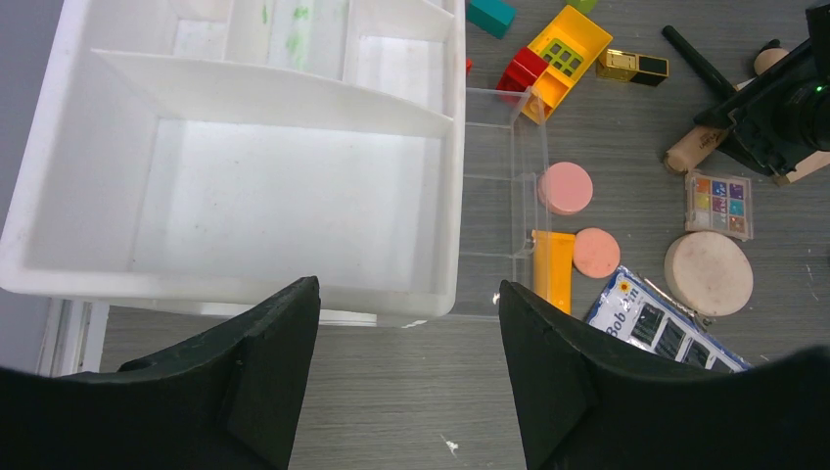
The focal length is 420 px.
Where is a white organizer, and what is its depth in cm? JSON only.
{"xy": [243, 161], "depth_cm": 22.1}
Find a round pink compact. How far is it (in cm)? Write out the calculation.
Location: (566, 186)
Edges: (547, 170), (583, 207)
Size in pixels = sqrt((583 - 547)^2 + (207 - 170)^2) = 52 px
True size: about 5.3 cm
Distance from the camera = focal length * true size / size in pixels = 420 * 5.3 / 52 = 42.8 cm
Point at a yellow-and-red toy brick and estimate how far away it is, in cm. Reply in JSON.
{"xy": [569, 44], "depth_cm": 49.2}
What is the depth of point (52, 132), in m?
0.16
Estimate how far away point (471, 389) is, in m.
0.40
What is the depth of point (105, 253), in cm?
18.4
